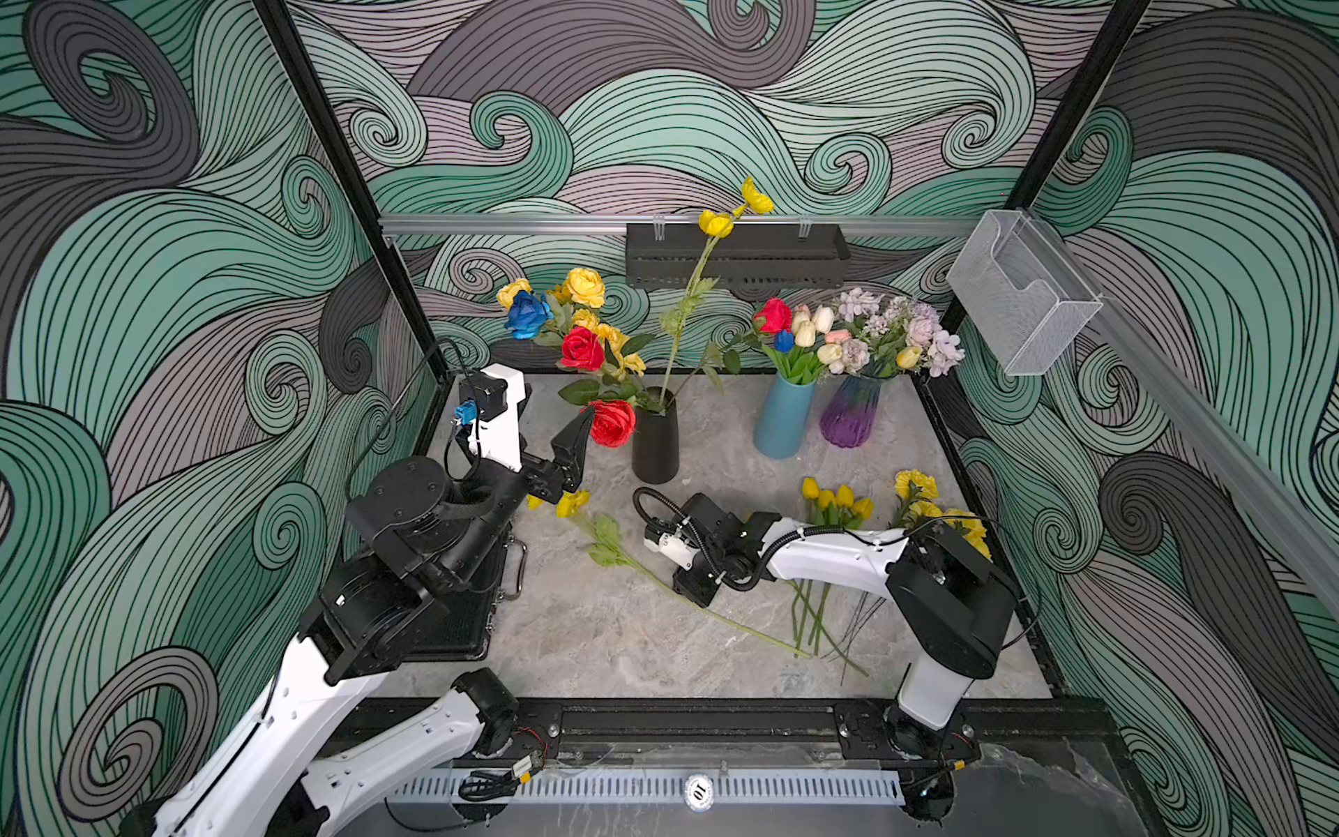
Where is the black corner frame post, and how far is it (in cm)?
(943, 332), 87.5 cm
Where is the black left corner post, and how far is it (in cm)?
(406, 300), 108.7 cm
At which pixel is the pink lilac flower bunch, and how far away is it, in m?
(888, 333), 0.906 m
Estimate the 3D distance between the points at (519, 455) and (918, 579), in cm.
38.0
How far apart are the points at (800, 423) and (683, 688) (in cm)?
52.7
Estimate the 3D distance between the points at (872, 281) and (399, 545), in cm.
104.9
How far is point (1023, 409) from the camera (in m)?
0.95
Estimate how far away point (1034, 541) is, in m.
0.92
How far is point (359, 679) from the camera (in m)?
0.39
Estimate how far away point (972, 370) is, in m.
1.09
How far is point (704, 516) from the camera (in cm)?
70.6
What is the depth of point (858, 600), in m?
0.87
